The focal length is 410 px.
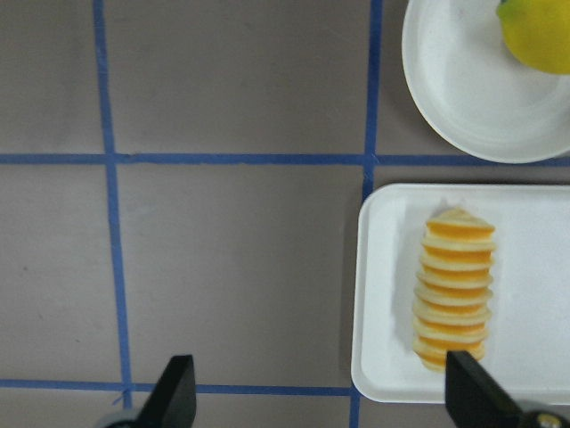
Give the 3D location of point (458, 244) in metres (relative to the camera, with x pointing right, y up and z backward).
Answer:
(0.141, -0.028, -0.347)

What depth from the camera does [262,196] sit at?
1.266 ft

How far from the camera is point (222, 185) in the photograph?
0.384 m

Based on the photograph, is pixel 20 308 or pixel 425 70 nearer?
pixel 425 70

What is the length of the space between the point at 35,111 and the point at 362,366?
39.6 centimetres

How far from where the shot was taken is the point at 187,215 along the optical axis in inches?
15.42

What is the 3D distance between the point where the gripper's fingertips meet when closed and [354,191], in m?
0.241

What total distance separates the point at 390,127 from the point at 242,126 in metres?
0.133

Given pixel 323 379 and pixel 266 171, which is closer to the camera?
pixel 266 171

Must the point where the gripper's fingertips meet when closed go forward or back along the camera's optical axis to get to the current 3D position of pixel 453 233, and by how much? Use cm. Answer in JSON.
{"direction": "forward", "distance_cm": 19.1}

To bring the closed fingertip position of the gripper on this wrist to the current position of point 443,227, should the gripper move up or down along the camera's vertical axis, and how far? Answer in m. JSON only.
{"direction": "up", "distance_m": 0.046}

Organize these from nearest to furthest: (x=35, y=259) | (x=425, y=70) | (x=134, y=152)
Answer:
(x=425, y=70) < (x=134, y=152) < (x=35, y=259)

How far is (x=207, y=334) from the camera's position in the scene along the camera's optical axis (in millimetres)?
418

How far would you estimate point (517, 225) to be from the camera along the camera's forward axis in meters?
0.381

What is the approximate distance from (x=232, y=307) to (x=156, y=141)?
0.576 ft

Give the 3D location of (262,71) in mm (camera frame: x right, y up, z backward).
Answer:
(-25, 122, -362)

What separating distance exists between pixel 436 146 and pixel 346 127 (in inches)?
3.29

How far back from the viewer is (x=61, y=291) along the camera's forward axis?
0.413 m

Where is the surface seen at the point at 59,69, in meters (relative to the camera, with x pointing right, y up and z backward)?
(-0.207, 0.126, -0.366)

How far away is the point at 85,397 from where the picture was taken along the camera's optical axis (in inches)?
17.27

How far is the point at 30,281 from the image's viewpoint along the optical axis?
41.2 cm

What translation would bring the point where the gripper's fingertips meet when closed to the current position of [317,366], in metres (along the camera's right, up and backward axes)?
(0.017, -0.098, -0.262)

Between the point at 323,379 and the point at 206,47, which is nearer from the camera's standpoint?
the point at 206,47

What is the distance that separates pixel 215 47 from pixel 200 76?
0.091ft

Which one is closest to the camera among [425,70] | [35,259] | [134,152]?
[425,70]

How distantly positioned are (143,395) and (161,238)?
6.93 inches

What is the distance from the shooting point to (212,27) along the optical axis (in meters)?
0.355
